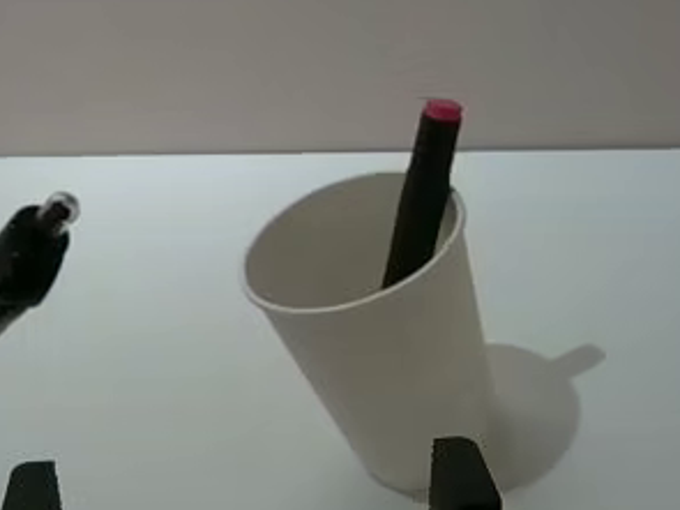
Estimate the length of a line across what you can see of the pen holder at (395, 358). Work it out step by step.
Real size ≈ 12.8 cm
Edges: (315, 191), (485, 440)
Size in the image = √((485 - 315)² + (440 - 191)²) = 301 px
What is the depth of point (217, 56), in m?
0.67
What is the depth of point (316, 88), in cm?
63.4
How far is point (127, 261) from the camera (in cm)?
64.6
